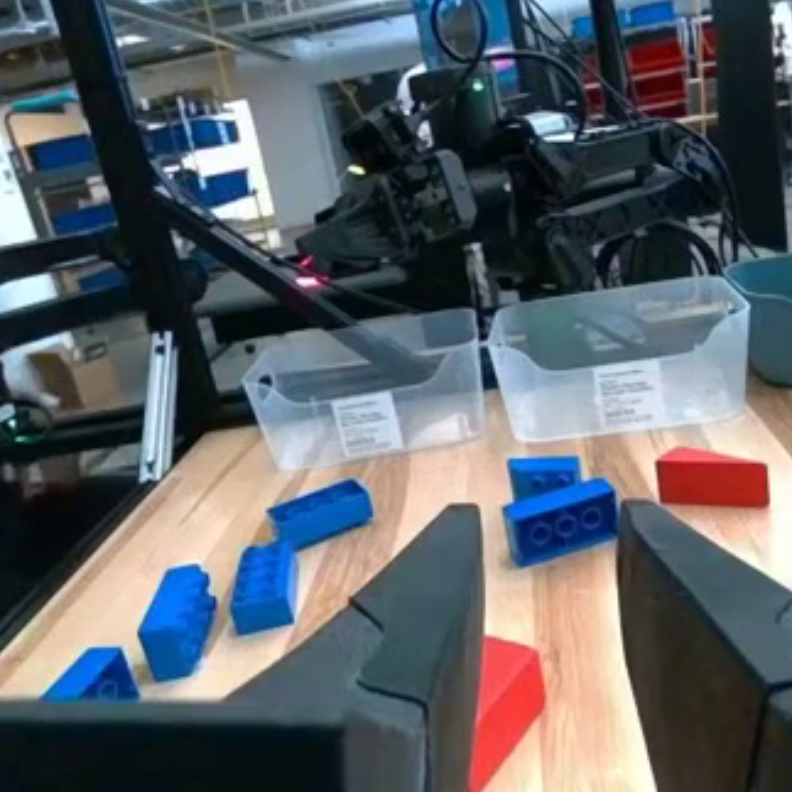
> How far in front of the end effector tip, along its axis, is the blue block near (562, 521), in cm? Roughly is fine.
Looks like 31 centimeters.
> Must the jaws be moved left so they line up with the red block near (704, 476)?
no
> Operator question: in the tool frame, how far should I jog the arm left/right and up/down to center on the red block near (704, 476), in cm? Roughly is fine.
Move 13 centimeters right and 15 centimeters down.
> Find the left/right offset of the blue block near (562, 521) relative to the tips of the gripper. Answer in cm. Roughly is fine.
About 4 centimeters right, I think.
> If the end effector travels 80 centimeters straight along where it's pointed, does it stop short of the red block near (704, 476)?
no
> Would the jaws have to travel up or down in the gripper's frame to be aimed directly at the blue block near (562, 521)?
The gripper should go down.
